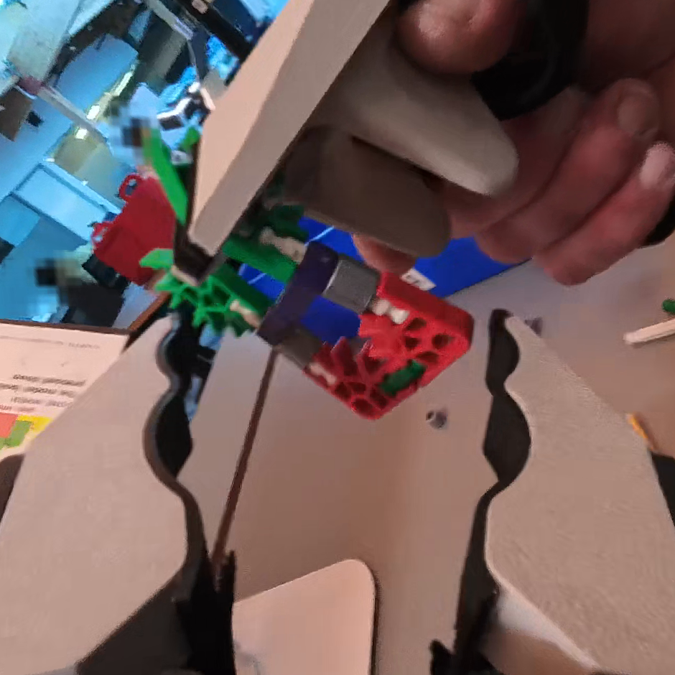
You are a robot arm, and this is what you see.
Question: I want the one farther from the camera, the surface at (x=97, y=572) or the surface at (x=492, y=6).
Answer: The surface at (x=492, y=6)

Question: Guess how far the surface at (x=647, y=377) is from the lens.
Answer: Roughly 10 in

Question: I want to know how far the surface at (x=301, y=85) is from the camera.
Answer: Roughly 4 in

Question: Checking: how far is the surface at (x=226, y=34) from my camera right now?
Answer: Roughly 55 in

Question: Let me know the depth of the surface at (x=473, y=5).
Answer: Roughly 5 in

